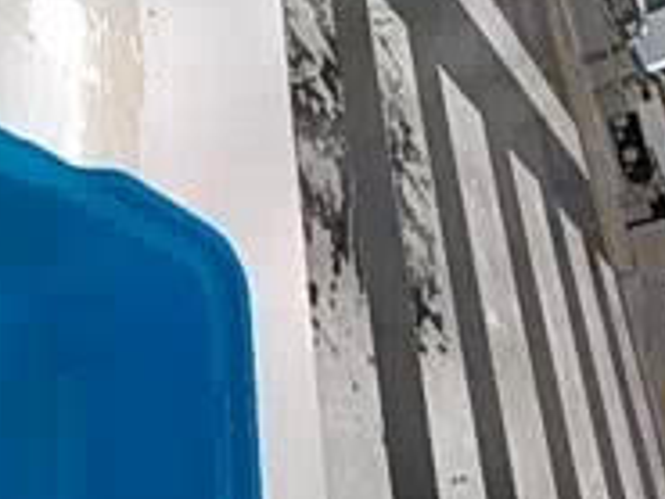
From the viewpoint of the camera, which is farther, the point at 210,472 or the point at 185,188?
the point at 185,188

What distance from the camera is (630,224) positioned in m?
7.003

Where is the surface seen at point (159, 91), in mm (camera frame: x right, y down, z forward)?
(-98, -90, 438)

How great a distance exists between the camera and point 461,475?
105.60 inches

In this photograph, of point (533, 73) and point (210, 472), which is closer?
point (210, 472)

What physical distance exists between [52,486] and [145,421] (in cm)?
4.4

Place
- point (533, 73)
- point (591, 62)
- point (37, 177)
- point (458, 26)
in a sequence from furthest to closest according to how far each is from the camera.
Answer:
point (591, 62) > point (533, 73) > point (458, 26) > point (37, 177)

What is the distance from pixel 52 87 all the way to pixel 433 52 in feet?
12.125

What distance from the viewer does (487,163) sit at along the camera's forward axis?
4177 millimetres

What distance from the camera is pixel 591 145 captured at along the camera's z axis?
7.025m

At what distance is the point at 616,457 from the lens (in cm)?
471.0

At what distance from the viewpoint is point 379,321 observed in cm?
246.9

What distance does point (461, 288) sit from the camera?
10.614 ft

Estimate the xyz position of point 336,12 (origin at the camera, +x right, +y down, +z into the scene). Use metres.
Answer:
(-0.001, -0.865, 2.940)

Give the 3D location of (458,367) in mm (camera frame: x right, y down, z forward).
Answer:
(444, 437, 2955)

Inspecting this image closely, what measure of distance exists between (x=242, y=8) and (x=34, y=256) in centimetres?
33.1

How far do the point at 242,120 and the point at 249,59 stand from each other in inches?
2.30

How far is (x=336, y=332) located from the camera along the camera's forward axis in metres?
2.211

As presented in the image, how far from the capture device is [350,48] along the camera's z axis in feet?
9.698

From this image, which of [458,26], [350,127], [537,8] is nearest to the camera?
[350,127]

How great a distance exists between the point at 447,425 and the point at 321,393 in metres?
0.811

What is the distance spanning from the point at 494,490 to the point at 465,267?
92.4 cm

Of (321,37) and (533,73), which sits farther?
(533,73)
